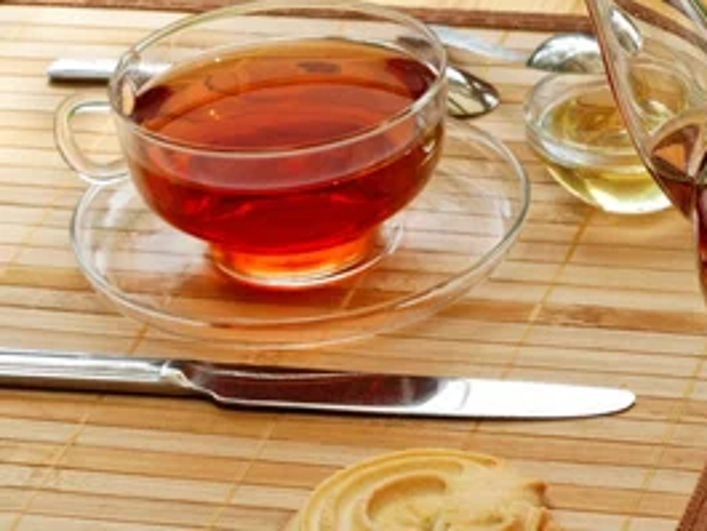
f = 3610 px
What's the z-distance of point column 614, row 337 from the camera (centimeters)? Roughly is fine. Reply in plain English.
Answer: As far as I can tell, point column 614, row 337 is 106 centimetres from the camera.
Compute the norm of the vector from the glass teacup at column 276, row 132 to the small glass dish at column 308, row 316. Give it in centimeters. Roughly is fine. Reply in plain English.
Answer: Straight-line distance, the glass teacup at column 276, row 132 to the small glass dish at column 308, row 316: 6 centimetres.
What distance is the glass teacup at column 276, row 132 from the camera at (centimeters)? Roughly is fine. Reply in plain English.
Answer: As far as I can tell, the glass teacup at column 276, row 132 is 109 centimetres from the camera.
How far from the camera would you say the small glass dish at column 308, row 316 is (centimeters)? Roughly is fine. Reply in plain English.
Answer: Relative to the camera, the small glass dish at column 308, row 316 sits at a depth of 107 centimetres.
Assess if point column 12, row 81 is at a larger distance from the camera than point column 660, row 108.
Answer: yes
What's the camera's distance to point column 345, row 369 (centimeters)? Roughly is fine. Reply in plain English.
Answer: Measured from the camera, point column 345, row 369 is 105 centimetres away.
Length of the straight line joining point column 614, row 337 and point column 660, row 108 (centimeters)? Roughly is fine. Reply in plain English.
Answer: From point column 614, row 337 to point column 660, row 108 it is 13 centimetres.
